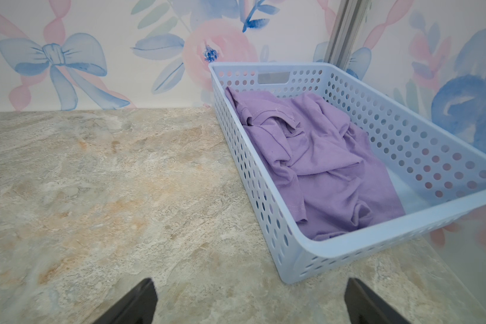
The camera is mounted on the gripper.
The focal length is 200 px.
L/R of the light-blue perforated basket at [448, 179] w.r.t. gripper: right
fingertips to the light-blue perforated basket along approach axis: 16 cm
